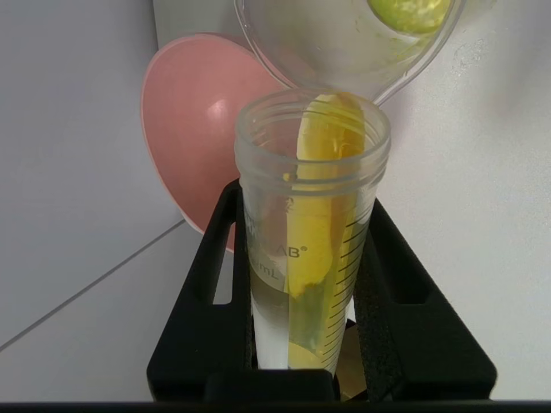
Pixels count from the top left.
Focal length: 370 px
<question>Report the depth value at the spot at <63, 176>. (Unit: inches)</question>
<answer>11.6 in.</answer>
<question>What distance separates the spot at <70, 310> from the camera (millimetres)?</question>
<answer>354 mm.</answer>
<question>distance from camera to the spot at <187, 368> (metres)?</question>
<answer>0.064 m.</answer>
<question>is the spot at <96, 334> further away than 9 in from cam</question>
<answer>Yes.</answer>
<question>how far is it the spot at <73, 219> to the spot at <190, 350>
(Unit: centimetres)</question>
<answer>29.7 cm.</answer>
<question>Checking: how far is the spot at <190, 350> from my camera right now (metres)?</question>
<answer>0.068 m.</answer>
